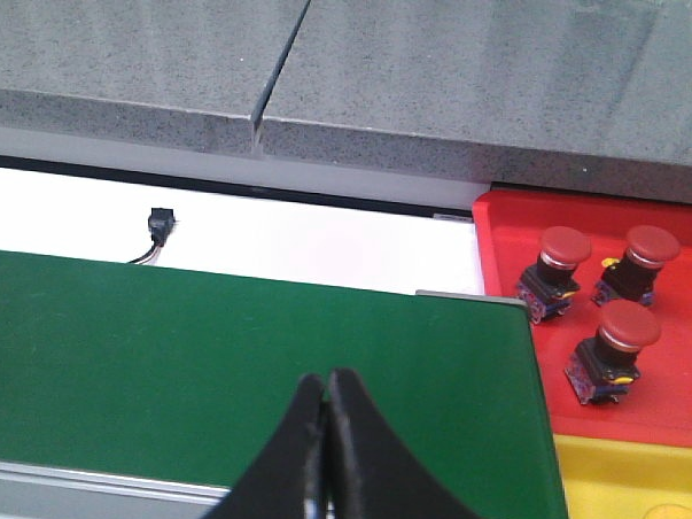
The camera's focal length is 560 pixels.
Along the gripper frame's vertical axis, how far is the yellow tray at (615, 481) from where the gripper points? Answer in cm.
Down 19.0 centimetres
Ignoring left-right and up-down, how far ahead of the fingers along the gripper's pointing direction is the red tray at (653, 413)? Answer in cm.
Around 24.7 centimetres
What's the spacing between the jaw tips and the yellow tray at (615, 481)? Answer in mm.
Around 331 millimetres
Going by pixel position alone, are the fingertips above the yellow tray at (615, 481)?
Yes
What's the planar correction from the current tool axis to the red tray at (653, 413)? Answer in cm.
Right 23.2 centimetres, then down 17.3 centimetres
